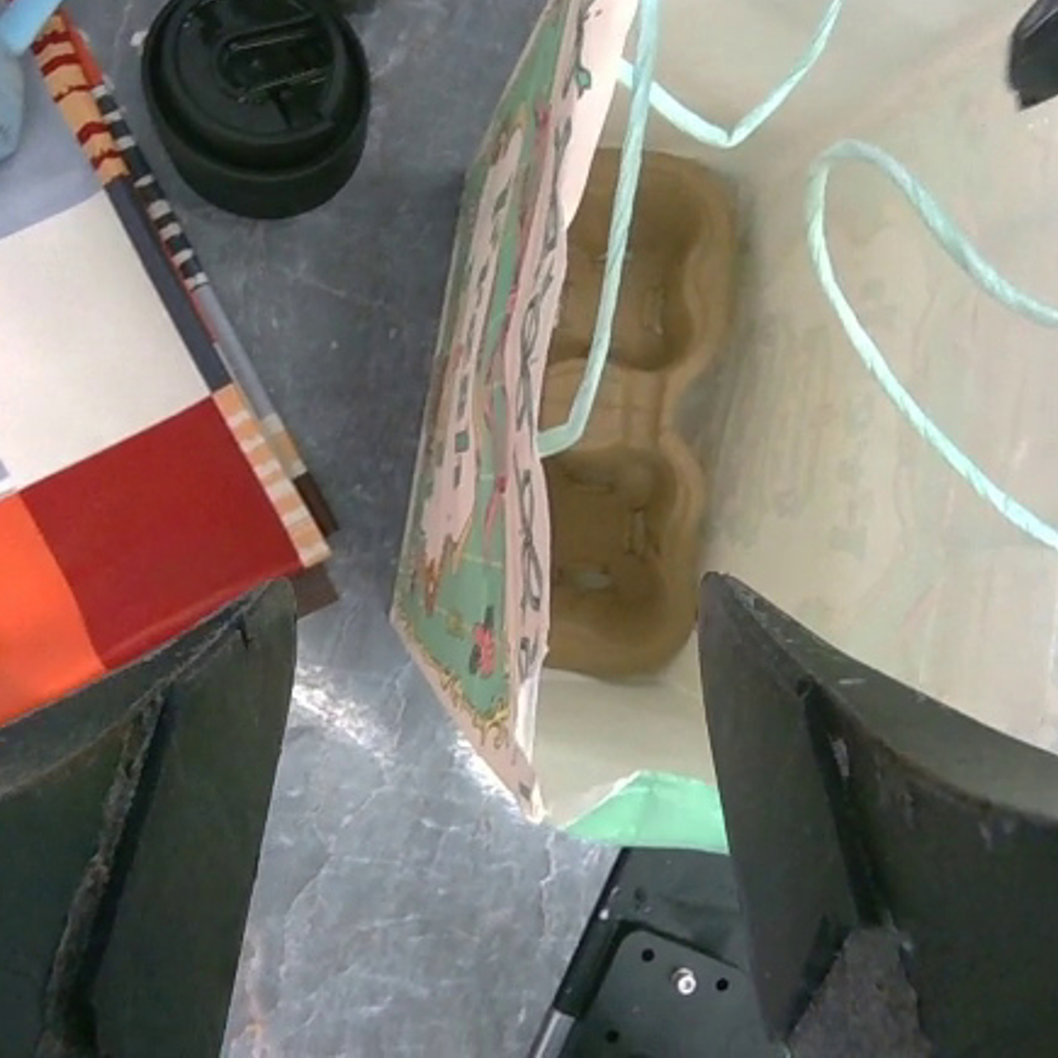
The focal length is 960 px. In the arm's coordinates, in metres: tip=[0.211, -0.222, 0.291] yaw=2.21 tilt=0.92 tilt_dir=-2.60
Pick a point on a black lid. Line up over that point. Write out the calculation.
Black lid: at (256, 62)
Spot straight below the gripper: (447, 559)
Error right in the image ≈ -0.066 m
Error up in the image ≈ 0.188 m
Image right, in the arm's axes = (cos(yaw), sin(yaw)) = (cos(2.21), sin(2.21)) = (-0.597, 0.803)
Image up, in the arm's axes = (-sin(yaw), cos(yaw)) = (-0.803, -0.597)
Move = error right × image right + error up × image up = -0.066 × (-0.597, 0.803) + 0.188 × (-0.803, -0.597) = (-0.112, -0.165) m
Target = tip + move = (0.211, -0.222) + (-0.112, -0.165) = (0.099, -0.387) m
Distance to move = √((-0.112)² + (-0.165)²) = 0.199 m
Lined up already (within 0.02 m)? 0.199 ≥ 0.02, so no
